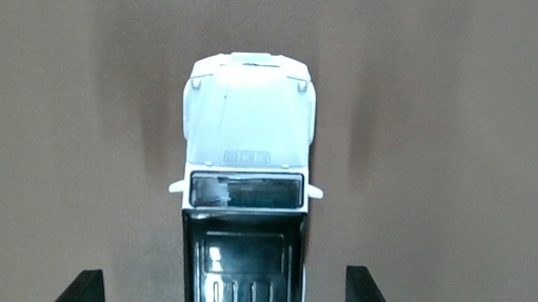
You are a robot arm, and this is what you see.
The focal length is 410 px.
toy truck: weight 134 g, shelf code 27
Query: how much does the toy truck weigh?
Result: 134 g
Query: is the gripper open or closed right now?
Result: it's open
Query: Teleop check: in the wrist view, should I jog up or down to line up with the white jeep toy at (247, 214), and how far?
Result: 1.3 in up.
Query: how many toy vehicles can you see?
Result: there is one toy vehicle.
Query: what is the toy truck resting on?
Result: a plain brownish surface
